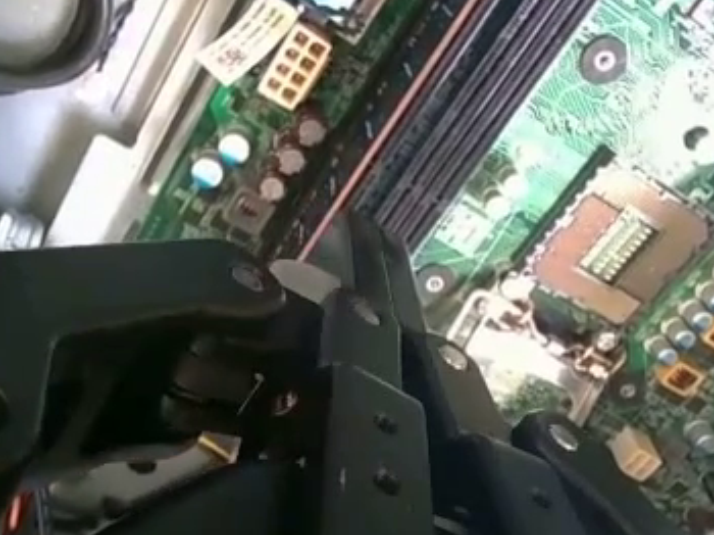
* **which farther the spot at pixel column 584, row 58 or the spot at pixel column 545, row 335:** the spot at pixel column 545, row 335
* **Distance (the spot at pixel column 574, row 254, the spot at pixel column 366, row 80):** 0.079 m
* **camera distance difference the spot at pixel column 219, row 47 vs the spot at pixel column 219, row 264:** 0.081 m
* **larger camera distance the spot at pixel column 366, row 80 or the spot at pixel column 482, row 450:** the spot at pixel column 366, row 80
* **estimated depth of the spot at pixel column 574, row 254:** 0.230 m
